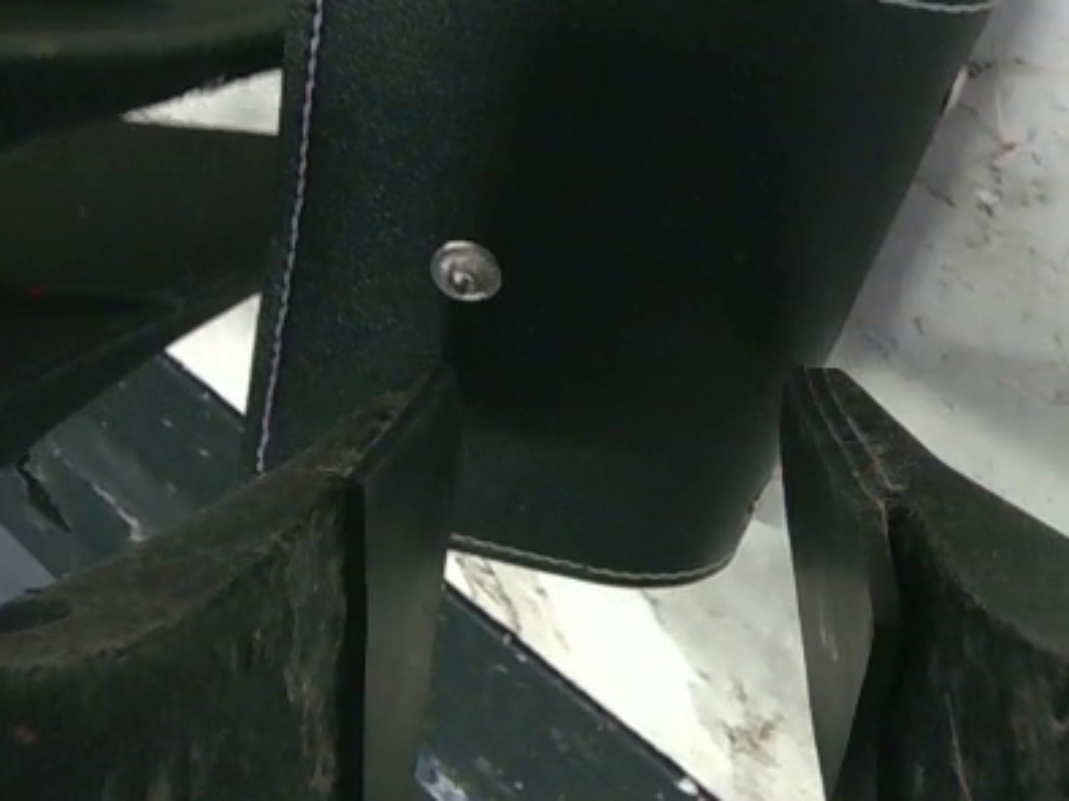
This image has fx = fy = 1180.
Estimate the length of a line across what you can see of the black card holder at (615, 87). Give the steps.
Real span ≈ 7.6 cm
Opposite edges: (289, 48), (849, 313)
Span in the image = √((849 - 289)² + (313 - 48)²) = 620 px
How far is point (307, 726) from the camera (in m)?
0.09
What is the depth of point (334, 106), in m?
0.13
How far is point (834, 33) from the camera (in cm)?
12.5
